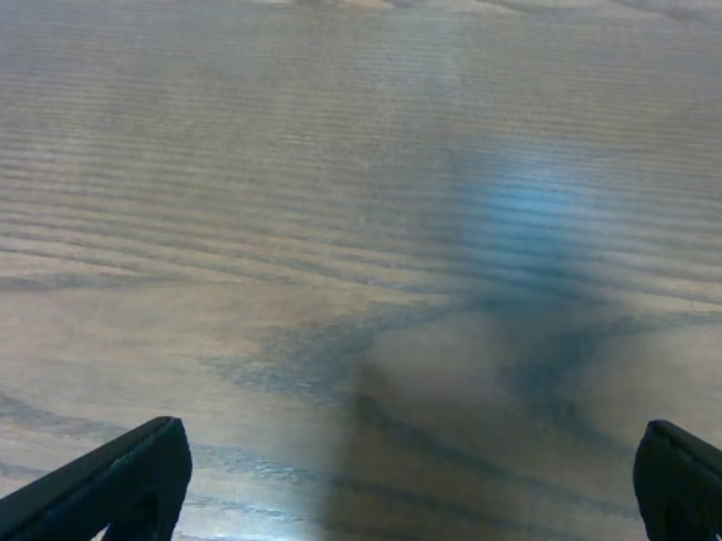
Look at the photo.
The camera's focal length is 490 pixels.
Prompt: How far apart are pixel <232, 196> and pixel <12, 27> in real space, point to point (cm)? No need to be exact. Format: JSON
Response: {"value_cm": 19}

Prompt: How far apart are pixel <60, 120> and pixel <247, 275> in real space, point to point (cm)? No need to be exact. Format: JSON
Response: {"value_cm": 14}

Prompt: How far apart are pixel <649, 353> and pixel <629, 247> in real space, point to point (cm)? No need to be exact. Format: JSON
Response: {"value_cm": 5}

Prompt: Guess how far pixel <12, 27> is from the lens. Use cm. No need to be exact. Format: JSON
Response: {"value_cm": 31}

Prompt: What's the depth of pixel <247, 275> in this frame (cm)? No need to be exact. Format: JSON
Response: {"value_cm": 22}

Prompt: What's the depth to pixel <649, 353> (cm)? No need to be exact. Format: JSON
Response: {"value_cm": 19}

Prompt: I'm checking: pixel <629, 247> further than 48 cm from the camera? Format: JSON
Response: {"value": false}

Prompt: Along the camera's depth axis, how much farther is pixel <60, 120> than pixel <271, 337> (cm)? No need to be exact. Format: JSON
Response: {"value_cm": 6}

